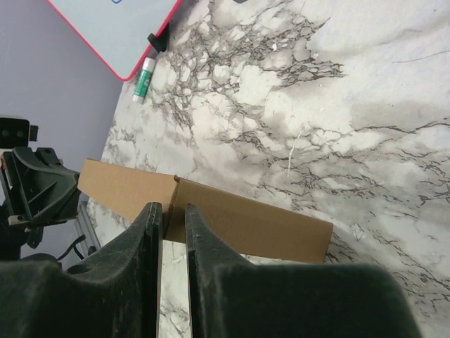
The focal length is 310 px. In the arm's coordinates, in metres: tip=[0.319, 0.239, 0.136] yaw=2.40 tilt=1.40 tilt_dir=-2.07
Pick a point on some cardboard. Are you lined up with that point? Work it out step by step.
Cardboard: pixel (266, 232)
Where the gripper would land, going straight down: (236, 220)
Gap right in the picture ≈ 0.003 m
Gap up in the picture ≈ -0.004 m
Picture right, in the arm's axes = (cos(yaw), sin(yaw)) = (cos(2.40), sin(2.40)) = (-0.737, 0.675)
Picture up, in the arm's axes = (-sin(yaw), cos(yaw)) = (-0.675, -0.737)
Move = gap right × picture right + gap up × picture up = 0.003 × (-0.737, 0.675) + (-0.004) × (-0.675, -0.737) = (0.000, 0.005) m
Target = tip + move = (0.319, 0.239) + (0.000, 0.005) = (0.319, 0.244) m
Distance to move = √(0.000² + 0.005²) = 0.005 m
Lined up (within 0.02 m)? 0.005 < 0.02, so yes
